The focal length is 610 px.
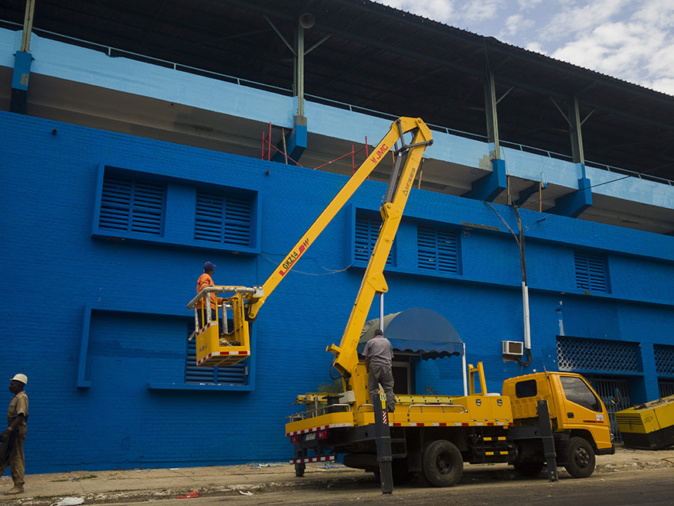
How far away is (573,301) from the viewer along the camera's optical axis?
762 inches

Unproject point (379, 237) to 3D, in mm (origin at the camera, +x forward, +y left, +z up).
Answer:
(12217, -862, 303)

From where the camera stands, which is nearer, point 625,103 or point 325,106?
point 325,106

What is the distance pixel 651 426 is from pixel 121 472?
13699 millimetres

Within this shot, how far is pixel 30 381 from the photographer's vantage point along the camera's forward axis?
12258 mm

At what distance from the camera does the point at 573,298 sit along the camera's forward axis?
1939cm

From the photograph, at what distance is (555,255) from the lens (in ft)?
63.8

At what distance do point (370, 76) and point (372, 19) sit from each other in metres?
3.75

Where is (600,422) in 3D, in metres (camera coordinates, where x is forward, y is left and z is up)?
(12.85, -5.58, -3.58)

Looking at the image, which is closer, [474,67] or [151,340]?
[151,340]

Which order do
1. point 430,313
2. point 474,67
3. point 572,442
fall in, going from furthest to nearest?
point 474,67 > point 430,313 > point 572,442

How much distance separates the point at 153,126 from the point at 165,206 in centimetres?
431

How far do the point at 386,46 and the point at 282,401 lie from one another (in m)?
12.2

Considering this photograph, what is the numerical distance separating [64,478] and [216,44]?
14878mm

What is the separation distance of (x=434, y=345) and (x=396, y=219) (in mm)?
3439

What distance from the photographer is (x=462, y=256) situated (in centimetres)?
1796

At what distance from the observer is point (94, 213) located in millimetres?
13467

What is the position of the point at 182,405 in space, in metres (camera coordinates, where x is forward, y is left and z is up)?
(13.43, 3.40, -3.35)

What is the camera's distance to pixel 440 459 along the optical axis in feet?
34.6

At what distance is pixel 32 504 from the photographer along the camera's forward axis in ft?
28.8

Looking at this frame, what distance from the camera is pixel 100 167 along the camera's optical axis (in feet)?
45.1

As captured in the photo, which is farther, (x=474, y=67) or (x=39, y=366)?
(x=474, y=67)

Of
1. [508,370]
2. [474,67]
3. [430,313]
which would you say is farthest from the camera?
[474,67]
